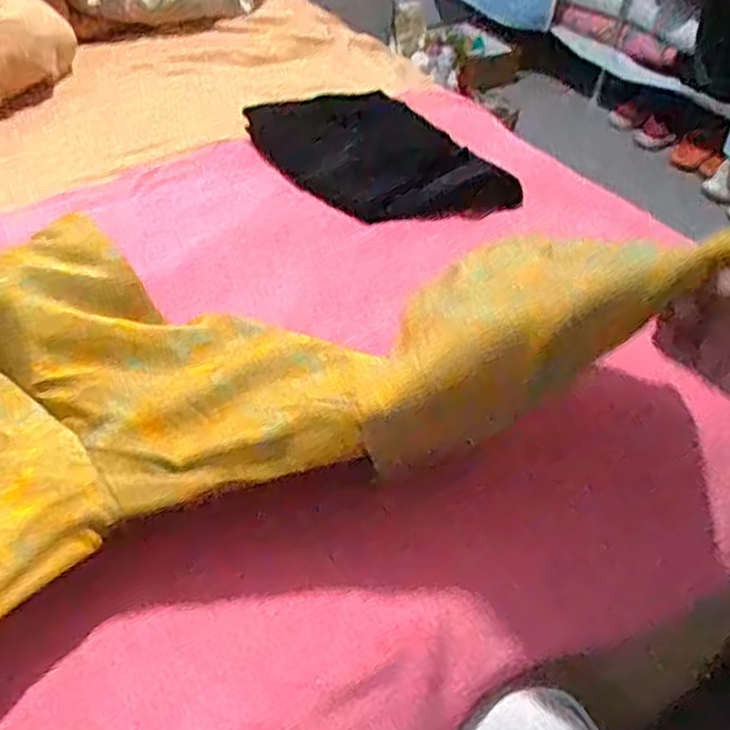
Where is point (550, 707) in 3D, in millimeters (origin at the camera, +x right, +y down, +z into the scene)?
(127, 234, 532)

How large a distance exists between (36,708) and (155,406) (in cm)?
21.6

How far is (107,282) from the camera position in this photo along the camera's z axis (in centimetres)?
67.1

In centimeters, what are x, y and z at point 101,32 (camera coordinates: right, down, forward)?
(-40.7, -51.4, 120.8)

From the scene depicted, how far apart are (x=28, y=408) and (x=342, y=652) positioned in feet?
0.917

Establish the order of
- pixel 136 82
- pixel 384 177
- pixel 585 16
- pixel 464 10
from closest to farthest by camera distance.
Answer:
pixel 384 177 < pixel 136 82 < pixel 585 16 < pixel 464 10

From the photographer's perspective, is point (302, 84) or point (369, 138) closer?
point (369, 138)

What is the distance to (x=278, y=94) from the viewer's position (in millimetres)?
1141

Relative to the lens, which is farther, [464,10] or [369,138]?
[464,10]

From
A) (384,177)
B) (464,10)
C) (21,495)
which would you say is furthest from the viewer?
(464,10)

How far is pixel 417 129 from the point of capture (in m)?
1.064

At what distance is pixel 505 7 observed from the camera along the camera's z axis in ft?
7.952

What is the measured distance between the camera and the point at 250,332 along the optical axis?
2.318 feet

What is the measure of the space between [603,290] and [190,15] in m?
1.000

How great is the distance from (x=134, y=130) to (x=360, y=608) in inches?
32.57

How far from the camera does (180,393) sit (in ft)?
2.004

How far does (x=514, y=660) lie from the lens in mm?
525

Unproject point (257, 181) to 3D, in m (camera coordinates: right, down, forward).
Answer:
(-0.133, -0.227, 0.965)

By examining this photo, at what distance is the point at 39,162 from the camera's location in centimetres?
102.6

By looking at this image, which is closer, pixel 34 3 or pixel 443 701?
pixel 443 701

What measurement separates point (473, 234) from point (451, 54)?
1570 millimetres

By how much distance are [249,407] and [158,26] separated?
2.921 ft

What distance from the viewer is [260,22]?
1.332 m
